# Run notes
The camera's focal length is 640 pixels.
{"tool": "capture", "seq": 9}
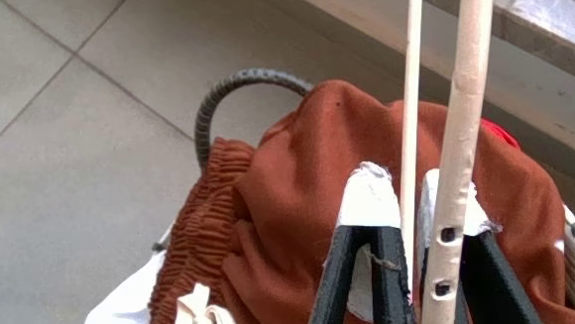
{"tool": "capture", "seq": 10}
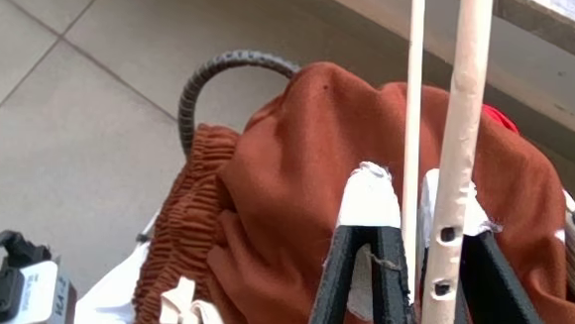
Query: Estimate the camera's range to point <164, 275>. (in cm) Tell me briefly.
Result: Approximately 41.2 centimeters.
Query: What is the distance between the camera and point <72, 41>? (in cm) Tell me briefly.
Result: It's 108.0 centimeters away.
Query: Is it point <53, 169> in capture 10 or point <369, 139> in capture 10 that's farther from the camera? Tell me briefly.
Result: Point <53, 169> in capture 10 lies farther out.
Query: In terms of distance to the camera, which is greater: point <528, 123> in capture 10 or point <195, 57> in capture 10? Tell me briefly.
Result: It would be point <195, 57> in capture 10.
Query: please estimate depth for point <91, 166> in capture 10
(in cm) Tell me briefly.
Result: Around 96.8 centimeters.
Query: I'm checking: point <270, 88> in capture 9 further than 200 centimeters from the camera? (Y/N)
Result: N.
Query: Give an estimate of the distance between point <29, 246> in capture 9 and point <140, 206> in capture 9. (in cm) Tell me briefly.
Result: ~18.4 centimeters
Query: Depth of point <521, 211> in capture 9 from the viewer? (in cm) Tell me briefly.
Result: Maybe 36.0 centimeters.
